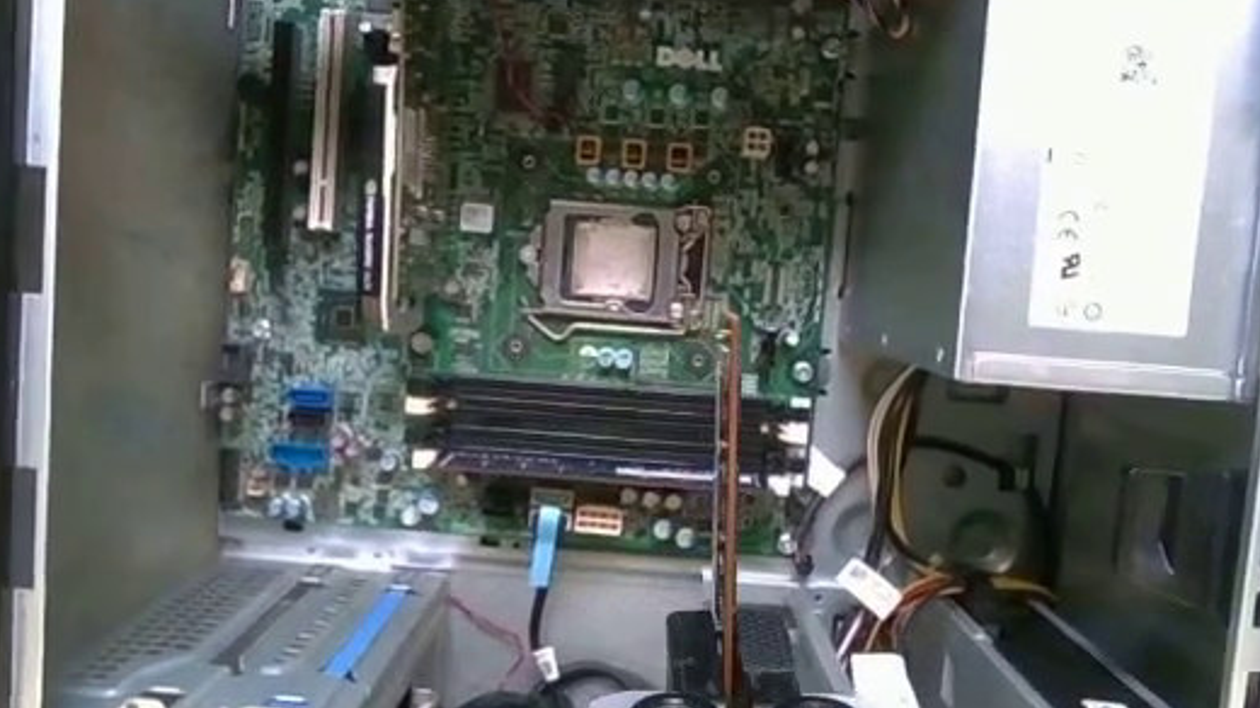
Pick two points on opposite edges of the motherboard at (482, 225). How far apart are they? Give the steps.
Real size: about 24.4 cm
Opposite edges: (234, 205), (828, 254)
Apparent size = sqrt((828 - 234)^2 + (254 - 205)^2) = 596 px
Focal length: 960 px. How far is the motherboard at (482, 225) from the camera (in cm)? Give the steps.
Depth = focal length * real size / apparent size = 960 * 24.4 / 596 = 39.3 cm
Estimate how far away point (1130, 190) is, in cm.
25.0
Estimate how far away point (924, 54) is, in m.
0.305
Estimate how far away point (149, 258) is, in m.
0.335
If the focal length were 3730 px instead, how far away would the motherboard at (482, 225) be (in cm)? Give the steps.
Depth = focal length * real size / apparent size = 3730 * 24.4 / 596 = 152.7 cm
